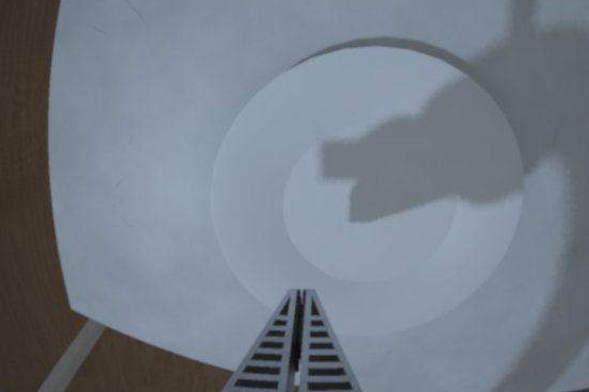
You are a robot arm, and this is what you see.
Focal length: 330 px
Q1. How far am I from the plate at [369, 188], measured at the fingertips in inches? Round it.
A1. Around 3 inches, I'd say.

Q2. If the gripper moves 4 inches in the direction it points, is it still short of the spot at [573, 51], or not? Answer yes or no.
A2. no

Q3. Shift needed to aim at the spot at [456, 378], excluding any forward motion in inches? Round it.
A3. The offset is 5 inches right and 6 inches down.

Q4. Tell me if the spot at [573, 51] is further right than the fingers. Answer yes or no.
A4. yes

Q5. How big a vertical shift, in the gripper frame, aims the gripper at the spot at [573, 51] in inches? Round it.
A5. Moving 4 inches up aligns it.

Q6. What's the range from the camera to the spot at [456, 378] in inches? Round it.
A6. Looks like 9 inches.

